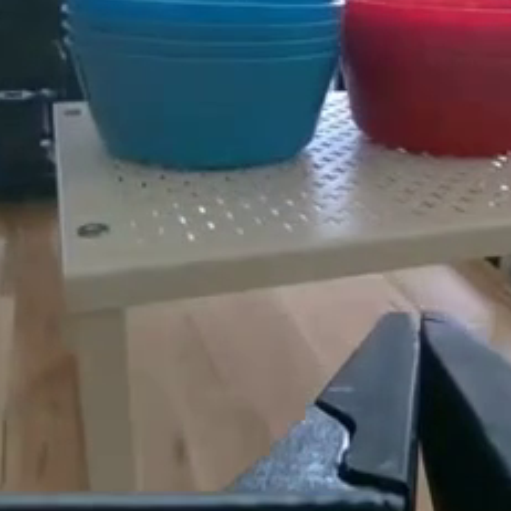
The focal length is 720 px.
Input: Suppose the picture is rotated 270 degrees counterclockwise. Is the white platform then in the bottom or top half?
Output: bottom
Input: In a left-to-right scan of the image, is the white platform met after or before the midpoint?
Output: after
